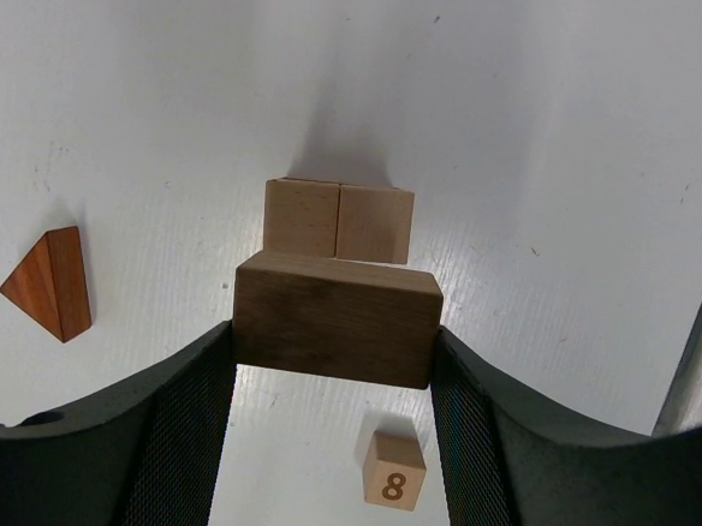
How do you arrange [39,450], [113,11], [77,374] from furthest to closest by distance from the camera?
[77,374] → [113,11] → [39,450]

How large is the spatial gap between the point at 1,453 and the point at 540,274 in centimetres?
26.9

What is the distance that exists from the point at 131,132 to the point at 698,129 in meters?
0.311

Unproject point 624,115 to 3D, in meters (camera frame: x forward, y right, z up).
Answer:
(0.257, 0.150, 0.081)

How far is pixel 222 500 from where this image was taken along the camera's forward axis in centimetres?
29.7

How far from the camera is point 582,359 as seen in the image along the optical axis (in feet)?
0.932

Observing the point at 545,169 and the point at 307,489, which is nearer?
the point at 545,169

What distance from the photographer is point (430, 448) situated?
293 mm

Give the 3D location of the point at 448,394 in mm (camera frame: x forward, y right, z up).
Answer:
(115, 24, -33)

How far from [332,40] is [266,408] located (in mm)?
213

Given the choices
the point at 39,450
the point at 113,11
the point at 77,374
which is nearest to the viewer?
the point at 39,450

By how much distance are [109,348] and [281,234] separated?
0.156 meters

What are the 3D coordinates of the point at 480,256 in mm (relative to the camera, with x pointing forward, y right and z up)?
(271, 74, 4)

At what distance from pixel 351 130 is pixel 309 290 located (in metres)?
0.146

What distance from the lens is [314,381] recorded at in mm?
283

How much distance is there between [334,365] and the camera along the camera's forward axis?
13.7cm

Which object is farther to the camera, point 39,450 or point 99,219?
point 99,219

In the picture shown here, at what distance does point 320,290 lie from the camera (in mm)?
133

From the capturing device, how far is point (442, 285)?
0.273m

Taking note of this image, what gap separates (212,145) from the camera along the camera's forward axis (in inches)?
10.06

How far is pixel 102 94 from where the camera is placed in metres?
0.249

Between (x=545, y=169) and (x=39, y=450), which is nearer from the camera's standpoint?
(x=39, y=450)

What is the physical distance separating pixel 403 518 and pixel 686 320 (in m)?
0.217
